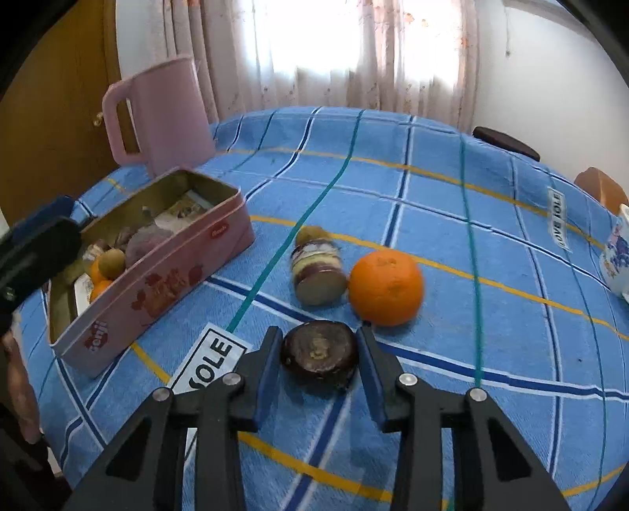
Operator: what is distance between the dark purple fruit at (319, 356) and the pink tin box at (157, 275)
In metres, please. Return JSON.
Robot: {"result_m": 0.121}
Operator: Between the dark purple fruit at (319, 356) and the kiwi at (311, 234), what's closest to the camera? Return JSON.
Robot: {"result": "dark purple fruit"}
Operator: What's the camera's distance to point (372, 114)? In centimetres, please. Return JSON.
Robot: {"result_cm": 30.5}
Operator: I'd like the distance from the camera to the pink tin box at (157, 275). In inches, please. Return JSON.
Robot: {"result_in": 5.5}
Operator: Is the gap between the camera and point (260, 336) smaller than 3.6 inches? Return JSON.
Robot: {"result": false}
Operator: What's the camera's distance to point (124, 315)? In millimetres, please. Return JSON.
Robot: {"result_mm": 125}
